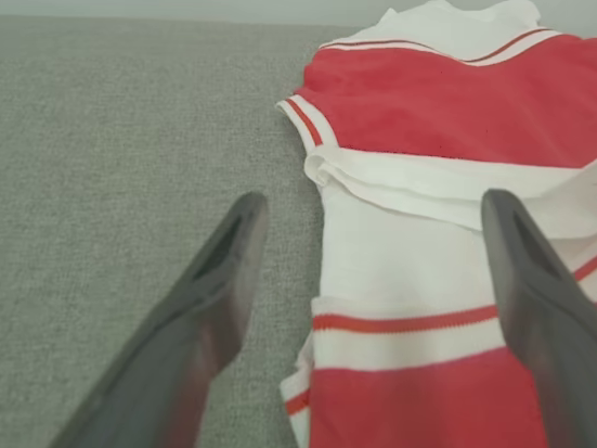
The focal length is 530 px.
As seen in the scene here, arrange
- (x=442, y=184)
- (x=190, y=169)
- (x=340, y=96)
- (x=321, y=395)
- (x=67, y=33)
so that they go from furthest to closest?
(x=67, y=33) → (x=340, y=96) → (x=190, y=169) → (x=442, y=184) → (x=321, y=395)

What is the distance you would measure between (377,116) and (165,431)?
0.631 feet

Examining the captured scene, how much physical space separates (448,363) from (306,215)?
81mm

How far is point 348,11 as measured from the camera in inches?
19.64

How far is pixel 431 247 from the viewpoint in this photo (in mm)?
185

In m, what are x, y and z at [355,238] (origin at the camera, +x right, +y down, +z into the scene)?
(0.021, 0.005, 0.189)

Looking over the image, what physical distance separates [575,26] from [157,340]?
0.590 metres

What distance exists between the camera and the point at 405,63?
27.1 cm

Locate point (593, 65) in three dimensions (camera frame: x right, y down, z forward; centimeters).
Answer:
(17.5, -9.4, 28.3)

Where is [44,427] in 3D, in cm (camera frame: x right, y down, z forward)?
(-6.7, 5.4, 15.0)

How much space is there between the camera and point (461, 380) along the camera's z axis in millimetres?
150

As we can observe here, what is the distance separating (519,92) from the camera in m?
0.262

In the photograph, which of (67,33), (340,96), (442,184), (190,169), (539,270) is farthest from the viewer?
(67,33)

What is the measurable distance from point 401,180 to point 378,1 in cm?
35.6

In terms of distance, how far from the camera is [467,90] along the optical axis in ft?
0.858

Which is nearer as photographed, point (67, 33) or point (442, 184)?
point (442, 184)

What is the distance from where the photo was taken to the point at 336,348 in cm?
15.3

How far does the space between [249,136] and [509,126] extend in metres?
0.124

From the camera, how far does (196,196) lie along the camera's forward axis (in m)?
0.211

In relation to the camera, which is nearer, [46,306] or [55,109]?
[46,306]

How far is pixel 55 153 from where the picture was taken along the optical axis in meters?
0.230

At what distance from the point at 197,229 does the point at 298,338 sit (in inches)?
2.31
